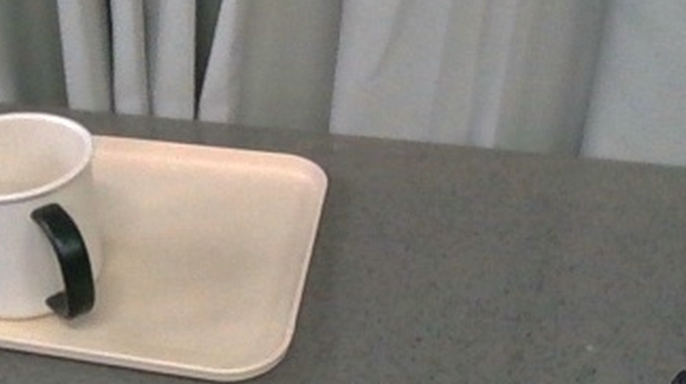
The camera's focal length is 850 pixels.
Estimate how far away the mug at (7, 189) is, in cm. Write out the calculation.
Physical span ≈ 11.9 cm
Edges: (1, 116), (19, 317)
Span in pixels = sqrt((19 - 1)^2 + (317 - 116)^2) = 202 px
Distance from the camera = focal length * physical span / span in pixels = 850 * 11.9 / 202 = 50.1 cm
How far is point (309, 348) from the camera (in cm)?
46.5
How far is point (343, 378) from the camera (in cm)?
44.5
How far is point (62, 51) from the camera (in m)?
0.71
